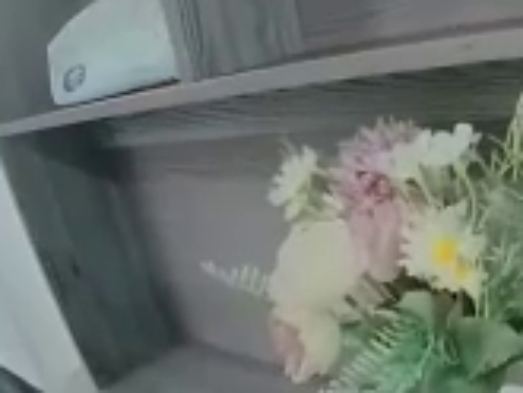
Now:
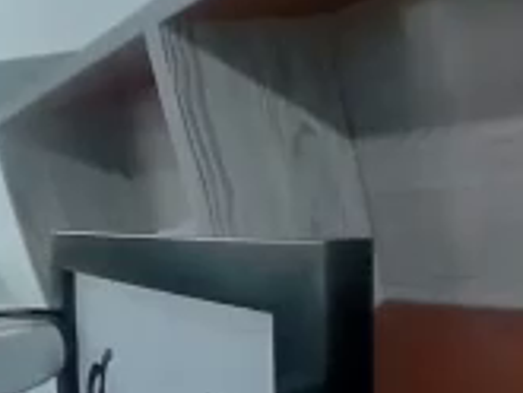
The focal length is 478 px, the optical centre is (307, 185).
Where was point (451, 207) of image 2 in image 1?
out of view
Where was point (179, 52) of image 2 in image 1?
out of view
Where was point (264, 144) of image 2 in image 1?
out of view
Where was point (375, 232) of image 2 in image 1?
out of view
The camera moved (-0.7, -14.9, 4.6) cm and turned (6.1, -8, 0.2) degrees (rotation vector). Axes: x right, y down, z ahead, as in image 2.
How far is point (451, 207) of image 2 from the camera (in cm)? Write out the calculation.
Same point in image 1: out of view, so can't triangulate
Depth by eye ≈ 29.2 cm
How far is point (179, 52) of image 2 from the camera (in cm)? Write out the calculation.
Same point in image 1: out of view, so can't triangulate
Depth by eye ≈ 22.3 cm
